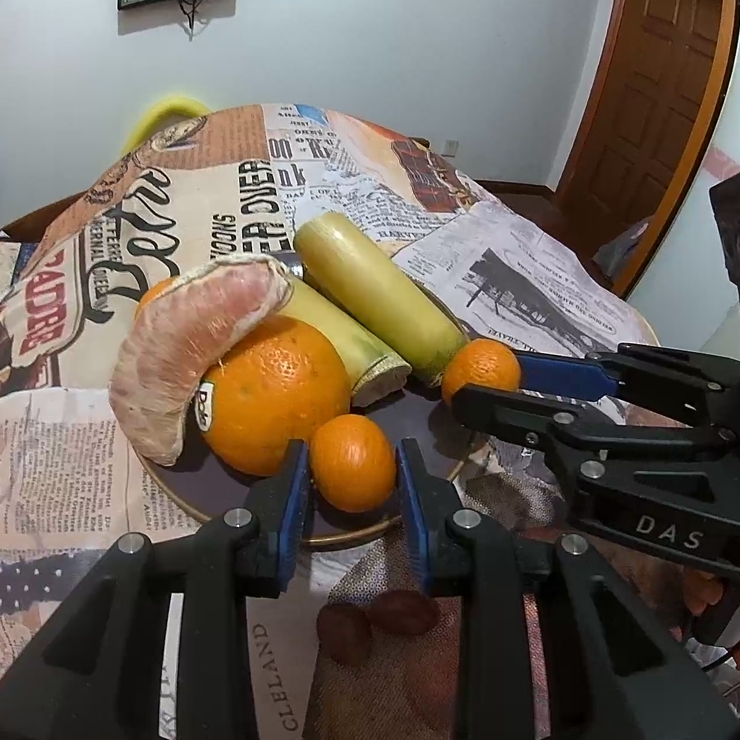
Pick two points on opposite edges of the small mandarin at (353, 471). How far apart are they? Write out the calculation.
Physical span ≈ 3.3 cm
Edge pixels: (347, 414), (358, 513)
Span in pixels = √((358 − 347)² + (513 − 414)²) = 100 px
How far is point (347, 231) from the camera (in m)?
0.188
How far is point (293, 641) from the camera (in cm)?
10.5
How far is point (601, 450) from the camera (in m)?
0.085
